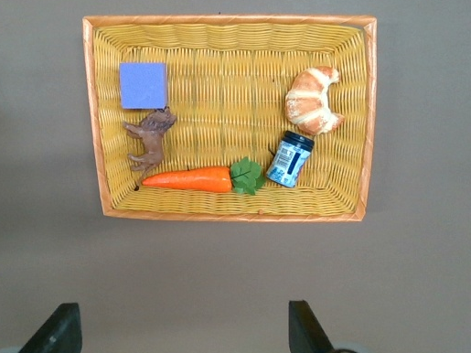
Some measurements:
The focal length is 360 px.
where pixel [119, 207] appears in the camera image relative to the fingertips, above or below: above
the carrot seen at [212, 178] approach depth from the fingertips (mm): 383
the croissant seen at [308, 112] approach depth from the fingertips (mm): 351
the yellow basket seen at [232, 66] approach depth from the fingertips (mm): 392
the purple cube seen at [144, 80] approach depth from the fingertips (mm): 334
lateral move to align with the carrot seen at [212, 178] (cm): 1.9 right
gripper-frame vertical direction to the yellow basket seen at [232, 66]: up
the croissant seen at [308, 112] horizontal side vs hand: right
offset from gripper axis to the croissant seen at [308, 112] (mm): 154 right, then 113 up
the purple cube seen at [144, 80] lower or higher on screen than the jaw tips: higher
